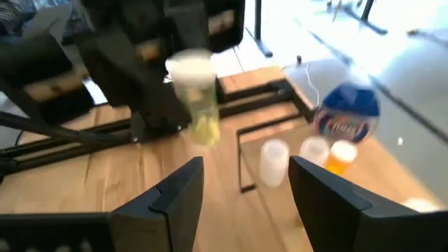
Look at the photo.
What would the camera-frame (x right, y up, z backward) coordinates of the large blue-topped bottle be, in mm, if you shifted the origin to the gripper's fingertips?
141, 33, -178

